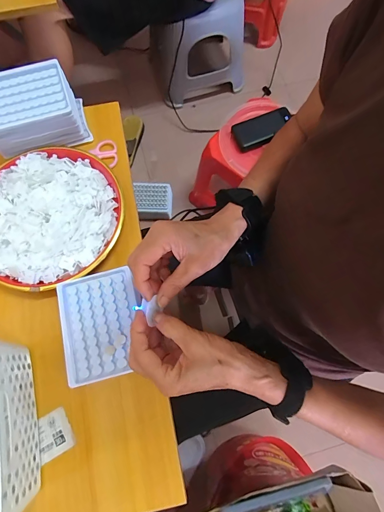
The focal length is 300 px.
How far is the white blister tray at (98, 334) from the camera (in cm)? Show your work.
Endpoints: (98, 272), (98, 381)
True span: about 13.9 cm
Span in the image = 381 - 272 = 109 px
Distance from the camera = focal length * true span / span in the image = 300 * 13.9 / 109 = 38.3 cm
